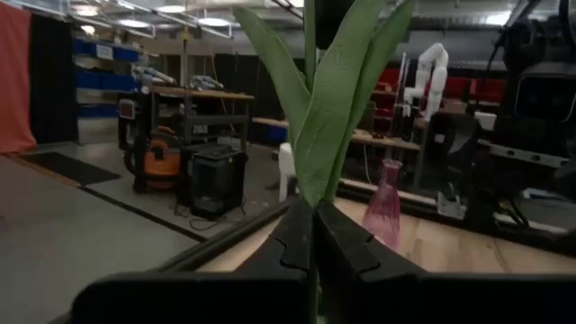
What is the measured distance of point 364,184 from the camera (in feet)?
2.792

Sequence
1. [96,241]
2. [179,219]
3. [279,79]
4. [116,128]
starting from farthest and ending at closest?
[116,128] → [179,219] → [96,241] → [279,79]

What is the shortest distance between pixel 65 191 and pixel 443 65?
3.327 metres

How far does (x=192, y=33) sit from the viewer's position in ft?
16.569

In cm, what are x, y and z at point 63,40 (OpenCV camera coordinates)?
(-294.2, -160.5, 374.2)

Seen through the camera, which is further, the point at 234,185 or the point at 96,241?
the point at 234,185

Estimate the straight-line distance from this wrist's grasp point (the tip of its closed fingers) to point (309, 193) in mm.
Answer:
9

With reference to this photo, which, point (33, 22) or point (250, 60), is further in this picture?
point (250, 60)

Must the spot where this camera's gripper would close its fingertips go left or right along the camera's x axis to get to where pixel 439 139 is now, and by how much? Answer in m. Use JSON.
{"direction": "right", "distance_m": 0.162}

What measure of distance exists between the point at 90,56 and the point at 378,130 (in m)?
4.485

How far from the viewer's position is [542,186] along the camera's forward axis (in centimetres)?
26.2

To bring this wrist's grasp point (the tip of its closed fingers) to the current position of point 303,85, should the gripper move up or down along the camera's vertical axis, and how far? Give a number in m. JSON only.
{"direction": "up", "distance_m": 0.049}

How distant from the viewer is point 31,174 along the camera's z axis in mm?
2860

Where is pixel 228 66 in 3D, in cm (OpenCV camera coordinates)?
(-104.1, -165.9, 490.3)

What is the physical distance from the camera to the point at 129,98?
3.541 meters

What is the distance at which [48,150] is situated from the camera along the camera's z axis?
3666 millimetres

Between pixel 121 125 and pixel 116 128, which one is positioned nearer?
pixel 121 125

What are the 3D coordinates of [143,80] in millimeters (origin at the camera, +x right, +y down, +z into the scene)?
(-1785, -1024, 3531)

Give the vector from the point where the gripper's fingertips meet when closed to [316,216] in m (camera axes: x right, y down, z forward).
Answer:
(-0.002, -0.003, -0.017)

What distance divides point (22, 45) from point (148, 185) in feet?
8.213

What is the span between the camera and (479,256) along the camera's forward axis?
503mm

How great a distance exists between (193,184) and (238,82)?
2814mm

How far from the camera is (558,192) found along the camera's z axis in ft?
0.759

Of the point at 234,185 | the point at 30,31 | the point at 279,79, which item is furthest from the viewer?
the point at 30,31

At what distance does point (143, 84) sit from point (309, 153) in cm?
400.7

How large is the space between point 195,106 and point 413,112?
2546 millimetres

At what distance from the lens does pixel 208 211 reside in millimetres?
2400
